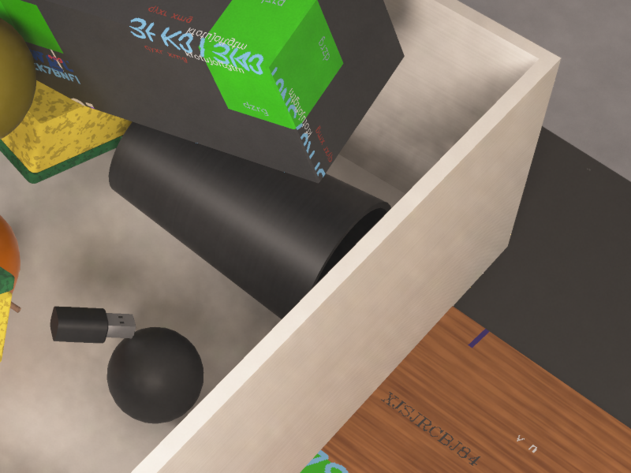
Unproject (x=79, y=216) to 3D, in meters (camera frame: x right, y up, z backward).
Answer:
(-0.106, 0.009, -0.999)

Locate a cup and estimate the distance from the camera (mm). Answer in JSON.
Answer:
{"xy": [244, 213], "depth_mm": 937}

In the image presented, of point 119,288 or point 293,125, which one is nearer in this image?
point 293,125

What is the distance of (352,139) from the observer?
40.65 inches

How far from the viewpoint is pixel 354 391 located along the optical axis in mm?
930

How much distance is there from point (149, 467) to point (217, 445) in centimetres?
4.6

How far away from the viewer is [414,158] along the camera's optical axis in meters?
1.015

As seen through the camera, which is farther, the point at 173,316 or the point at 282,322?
the point at 173,316

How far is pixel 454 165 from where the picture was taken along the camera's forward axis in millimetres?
885

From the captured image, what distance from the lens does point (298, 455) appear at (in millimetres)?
908

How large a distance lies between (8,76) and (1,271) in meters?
0.114

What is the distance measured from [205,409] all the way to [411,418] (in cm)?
17.9

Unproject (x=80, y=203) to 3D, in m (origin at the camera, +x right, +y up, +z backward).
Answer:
(-0.106, 0.015, -1.004)

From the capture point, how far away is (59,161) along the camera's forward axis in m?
0.969

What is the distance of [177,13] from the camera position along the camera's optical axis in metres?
0.867

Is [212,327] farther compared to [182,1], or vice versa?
[212,327]

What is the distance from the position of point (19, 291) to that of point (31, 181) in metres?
0.048

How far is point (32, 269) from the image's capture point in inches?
38.40
